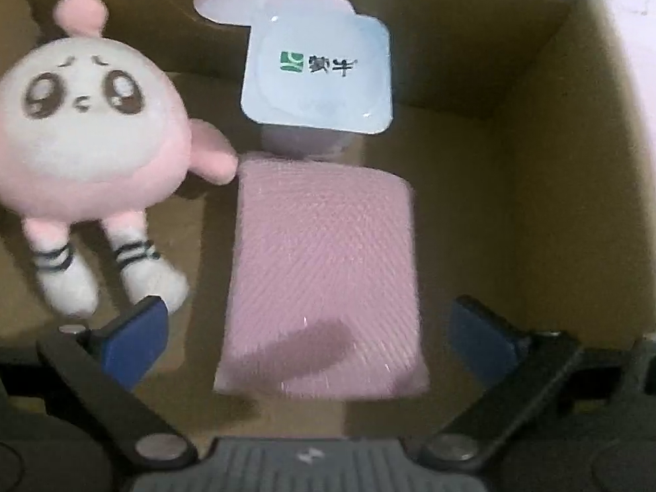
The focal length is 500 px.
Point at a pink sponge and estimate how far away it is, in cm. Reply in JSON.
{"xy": [323, 320], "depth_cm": 19.8}
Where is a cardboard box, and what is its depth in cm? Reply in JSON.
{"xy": [514, 138], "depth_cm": 24.6}
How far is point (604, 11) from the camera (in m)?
0.178
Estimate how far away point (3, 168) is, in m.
0.175
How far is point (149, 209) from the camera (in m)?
0.230
